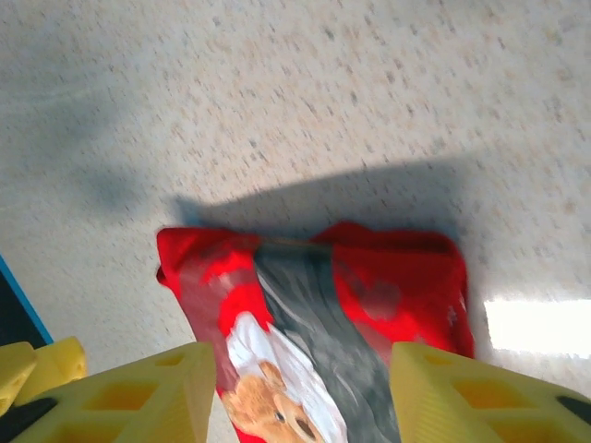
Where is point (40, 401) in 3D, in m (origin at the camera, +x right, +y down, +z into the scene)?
(-0.046, 0.031, 0.063)

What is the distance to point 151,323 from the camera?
400mm

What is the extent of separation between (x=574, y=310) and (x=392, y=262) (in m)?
0.09

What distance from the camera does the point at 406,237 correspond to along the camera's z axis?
18.9 centimetres

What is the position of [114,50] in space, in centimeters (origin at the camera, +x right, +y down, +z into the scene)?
(-12.8, -12.3, 25.2)

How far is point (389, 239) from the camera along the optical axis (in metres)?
0.19

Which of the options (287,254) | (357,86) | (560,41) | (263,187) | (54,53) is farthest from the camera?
(54,53)

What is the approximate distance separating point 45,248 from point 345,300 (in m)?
0.47

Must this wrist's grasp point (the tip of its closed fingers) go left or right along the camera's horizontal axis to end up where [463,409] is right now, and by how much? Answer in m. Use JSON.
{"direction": "right", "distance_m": 0.026}

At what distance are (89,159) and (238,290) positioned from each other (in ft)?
0.67

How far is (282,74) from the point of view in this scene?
19.3cm

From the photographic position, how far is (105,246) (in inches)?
15.02

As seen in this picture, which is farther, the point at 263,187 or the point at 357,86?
the point at 263,187

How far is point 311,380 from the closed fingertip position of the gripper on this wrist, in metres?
0.14

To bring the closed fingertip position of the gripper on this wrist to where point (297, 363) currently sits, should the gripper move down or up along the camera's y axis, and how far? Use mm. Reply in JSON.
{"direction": "down", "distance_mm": 50}

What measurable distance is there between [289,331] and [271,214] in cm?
7.6

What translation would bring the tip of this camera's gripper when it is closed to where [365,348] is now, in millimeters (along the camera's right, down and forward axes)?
(32, 26, 84)

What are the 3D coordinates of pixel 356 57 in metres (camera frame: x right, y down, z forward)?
(0.028, -0.079, 0.169)

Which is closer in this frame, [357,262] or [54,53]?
[357,262]

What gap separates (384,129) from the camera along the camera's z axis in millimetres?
176

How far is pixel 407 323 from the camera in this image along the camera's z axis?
15.0 centimetres

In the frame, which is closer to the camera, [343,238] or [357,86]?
[357,86]

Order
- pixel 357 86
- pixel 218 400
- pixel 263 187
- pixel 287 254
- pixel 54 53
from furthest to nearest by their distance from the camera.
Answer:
pixel 218 400 → pixel 54 53 → pixel 263 187 → pixel 287 254 → pixel 357 86

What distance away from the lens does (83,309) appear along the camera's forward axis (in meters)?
0.49

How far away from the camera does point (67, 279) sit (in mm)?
477

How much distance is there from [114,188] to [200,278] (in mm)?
142
